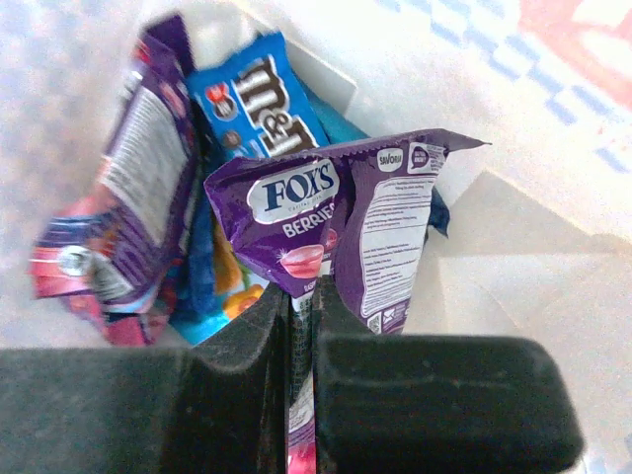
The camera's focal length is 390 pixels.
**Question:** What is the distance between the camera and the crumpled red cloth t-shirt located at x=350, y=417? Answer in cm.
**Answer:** I don't see a crumpled red cloth t-shirt.

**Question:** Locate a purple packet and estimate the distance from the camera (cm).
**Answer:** x=326, y=217, 12.6 cm

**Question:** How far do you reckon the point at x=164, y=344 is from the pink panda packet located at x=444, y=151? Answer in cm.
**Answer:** I can't tell, because I don't see any pink panda packet.

